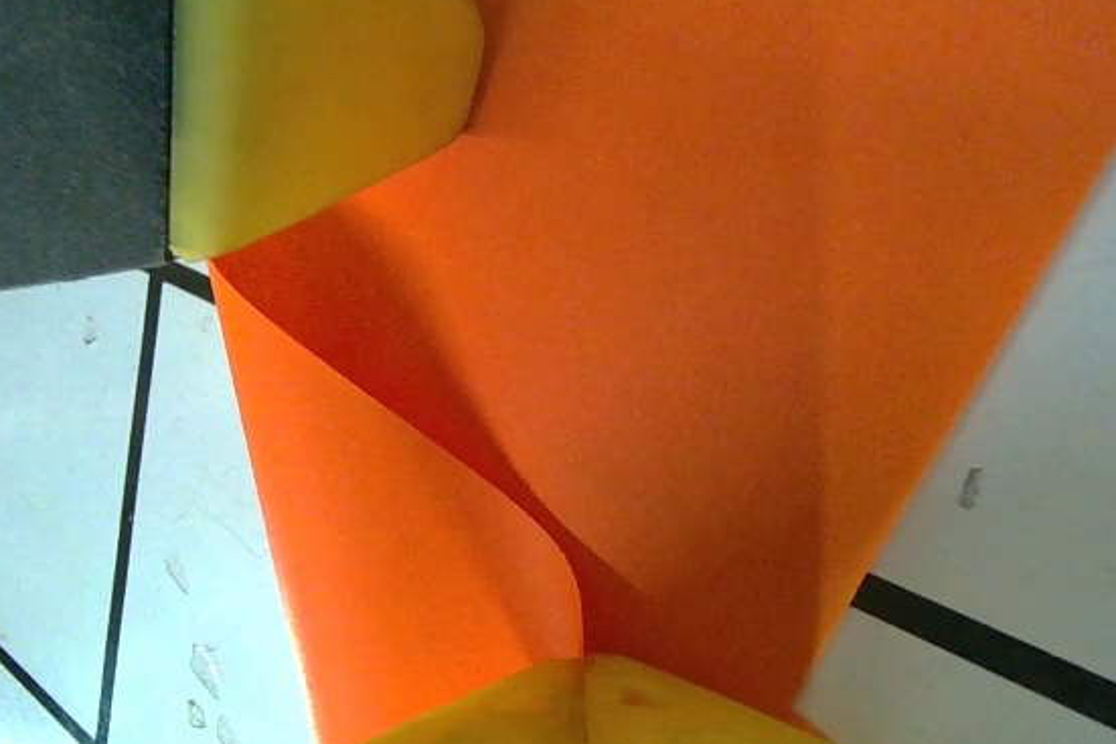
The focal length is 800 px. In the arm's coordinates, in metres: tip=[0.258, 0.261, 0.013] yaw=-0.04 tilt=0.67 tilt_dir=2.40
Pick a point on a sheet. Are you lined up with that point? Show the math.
Sheet: at (770, 215)
Spot straight below the gripper: (595, 692)
Offset right in the picture ≈ 0.023 m
Offset up in the picture ≈ 0.053 m
Picture right, in the arm's axes = (cos(yaw), sin(yaw)) = (cos(-0.04), sin(-0.04)) = (0.999, -0.040)
Picture up, in the arm's axes = (-sin(yaw), cos(yaw)) = (0.040, 0.999)
Move = offset right * picture right + offset up * picture up = 0.023 * (0.999, -0.040) + 0.053 * (0.040, 0.999) = (0.025, 0.052) m
Goal = tip + move = (0.258, 0.261) + (0.025, 0.052) = (0.283, 0.313) m
Distance to move = sqrt(0.025^2 + 0.052^2) = 0.058 m
Lined up (within 0.02 m)? 0.058 >= 0.02, so no
